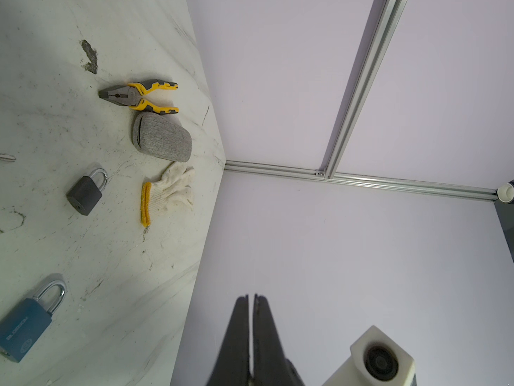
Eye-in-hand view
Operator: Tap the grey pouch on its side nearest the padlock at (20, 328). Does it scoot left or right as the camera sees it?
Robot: right
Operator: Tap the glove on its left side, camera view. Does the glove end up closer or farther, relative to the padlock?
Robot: farther
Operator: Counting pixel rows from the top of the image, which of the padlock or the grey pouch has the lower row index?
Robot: the grey pouch
